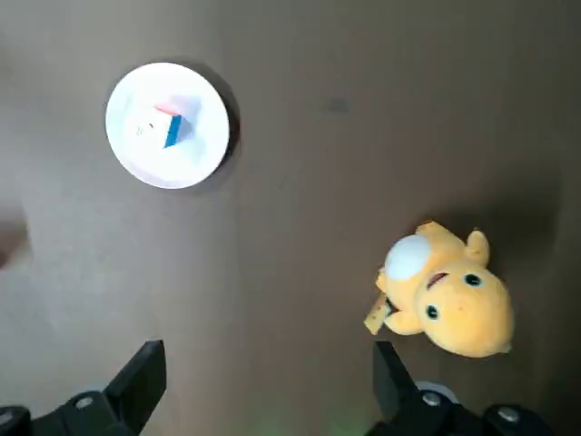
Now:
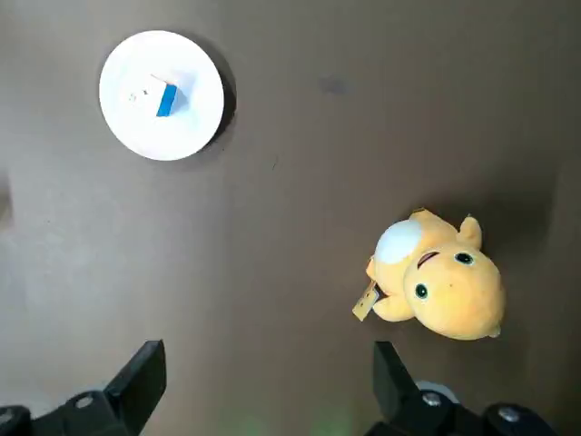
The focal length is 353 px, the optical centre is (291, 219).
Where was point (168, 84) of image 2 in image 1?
[173, 116]
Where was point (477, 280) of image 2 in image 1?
[486, 302]
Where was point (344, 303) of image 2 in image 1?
[356, 315]
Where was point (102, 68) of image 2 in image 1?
[107, 101]
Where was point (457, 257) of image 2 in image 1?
[466, 279]
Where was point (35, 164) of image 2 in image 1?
[49, 197]
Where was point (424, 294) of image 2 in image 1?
[434, 316]
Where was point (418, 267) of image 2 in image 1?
[428, 288]
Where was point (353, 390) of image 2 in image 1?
[368, 396]
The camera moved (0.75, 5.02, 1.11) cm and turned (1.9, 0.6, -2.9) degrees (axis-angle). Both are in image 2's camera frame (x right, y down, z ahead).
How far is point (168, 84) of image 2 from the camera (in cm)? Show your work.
Match in image 1: (173, 116)
Lens distortion: small
With the camera's turn undone = (173, 116) rotated by (-1.9, -0.6, 2.9) degrees = (175, 122)
Disparity in y = 122 − 84 = 38 px
Pixels from centre = 122 − 219 = -97 px
Depth = (focal length × move down − pixels from centre × move ahead) ÷ disparity = (353 × 5.02 − (-97) × 1.11) ÷ 38 = (1772.06 − (-107.67)) ÷ 38 = 1879.73 ÷ 38 = 49.5 cm
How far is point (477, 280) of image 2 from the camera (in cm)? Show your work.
Match in image 1: (486, 302)
Lens distortion: small
With the camera's turn undone = (486, 302) rotated by (-1.9, -0.6, 2.9) degrees = (478, 324)
Disparity in y = 324 − 280 = 44 px
Pixels from centre = 324 − 219 = 105 px
Depth = (focal length × move down − pixels from centre × move ahead) ÷ disparity = (353 × 5.02 − 105 × 1.11) ÷ 44 = (1772.06 − 116.55) ÷ 44 = 1655.51 ÷ 44 = 37.6 cm
